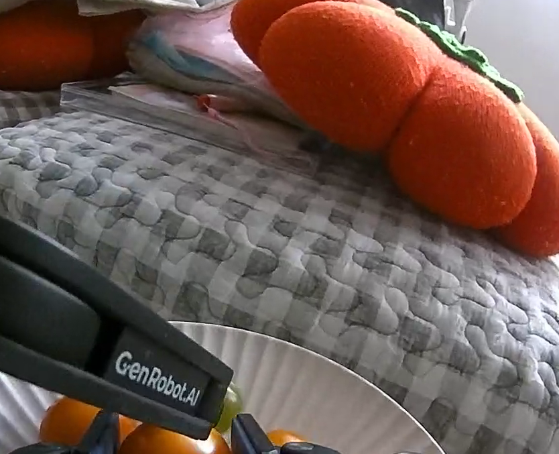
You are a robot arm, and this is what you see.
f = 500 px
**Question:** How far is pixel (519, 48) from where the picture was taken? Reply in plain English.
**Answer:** I'd say 186.7 centimetres.

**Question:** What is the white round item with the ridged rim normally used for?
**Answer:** Serving or holding food

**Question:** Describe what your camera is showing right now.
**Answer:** A black gripper is over a white ridged plate with small round orange and green items on it, in front of a grey checked quilted surface with a plush red-orange cushion on top.

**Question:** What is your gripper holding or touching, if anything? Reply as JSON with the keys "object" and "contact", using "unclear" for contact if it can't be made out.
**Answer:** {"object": "small round orange item", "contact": "unclear"}

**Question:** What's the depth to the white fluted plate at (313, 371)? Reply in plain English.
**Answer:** 22.0 centimetres.

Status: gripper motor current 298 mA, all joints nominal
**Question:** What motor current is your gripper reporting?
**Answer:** My gripper motor current is 298 mA.

